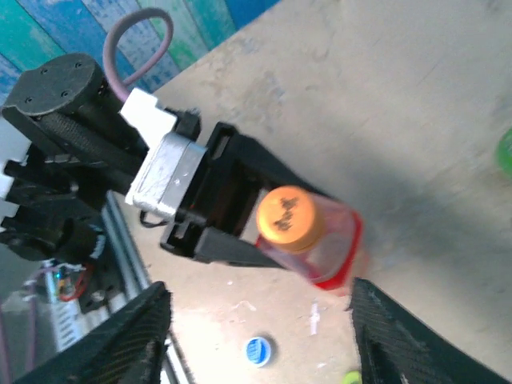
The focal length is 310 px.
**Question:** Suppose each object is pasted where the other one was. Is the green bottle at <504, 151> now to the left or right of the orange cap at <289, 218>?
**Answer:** left

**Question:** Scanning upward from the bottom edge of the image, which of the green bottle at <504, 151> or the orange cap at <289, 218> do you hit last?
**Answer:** the green bottle

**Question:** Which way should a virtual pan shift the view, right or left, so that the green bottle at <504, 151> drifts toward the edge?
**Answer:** left

